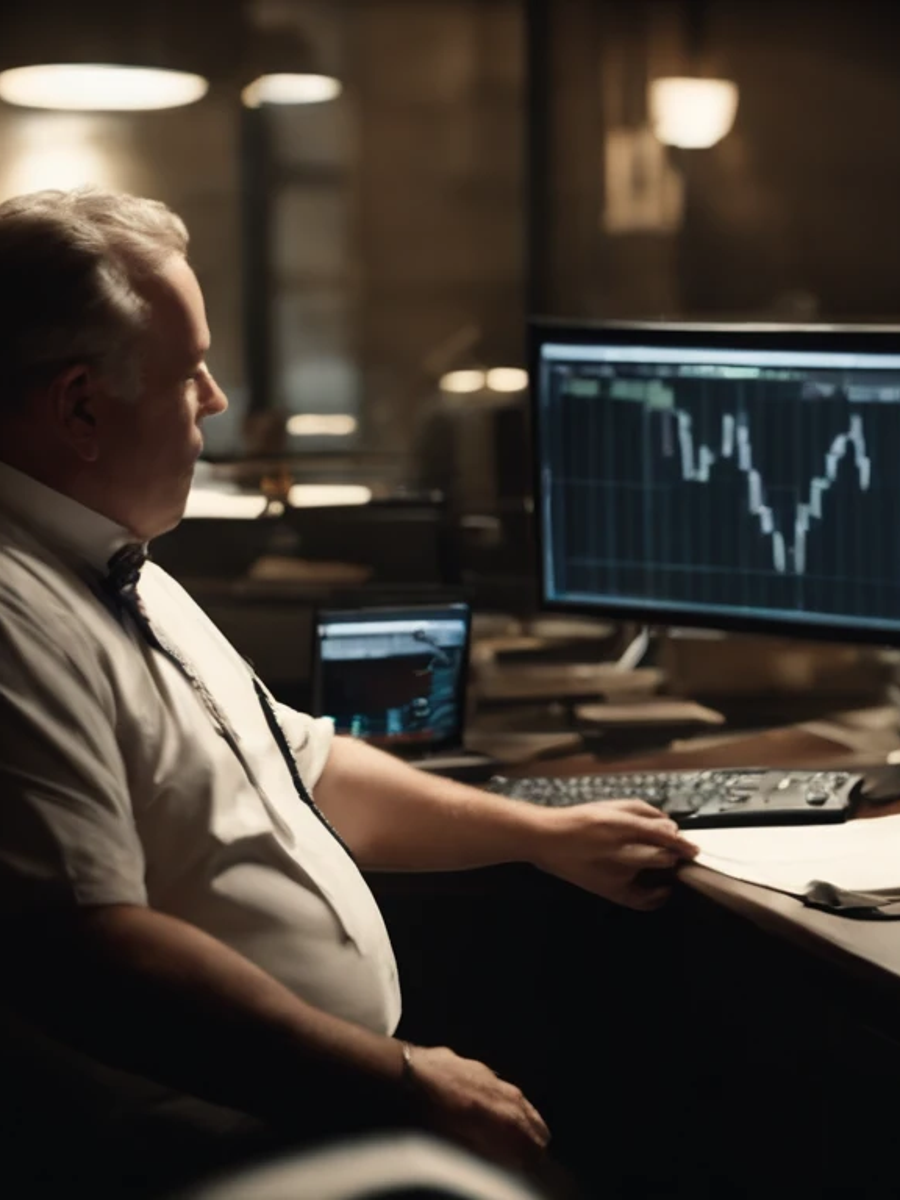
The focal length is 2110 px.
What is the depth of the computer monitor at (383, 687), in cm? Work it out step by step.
Edges: (313, 679), (467, 679)
True size ≈ 18.1 cm
Size in pixels = 467 - 313 = 154 px
Depth = focal length × true size / size in pixels = 2110 × 18.1 / 154 = 248.0 cm
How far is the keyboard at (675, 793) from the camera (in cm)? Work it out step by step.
Edges: (490, 791), (860, 791)
True size ≈ 38.3 cm
Size in pixels = 860 - 490 = 370 px
Depth = focal length × true size / size in pixels = 2110 × 38.3 / 370 = 218.4 cm
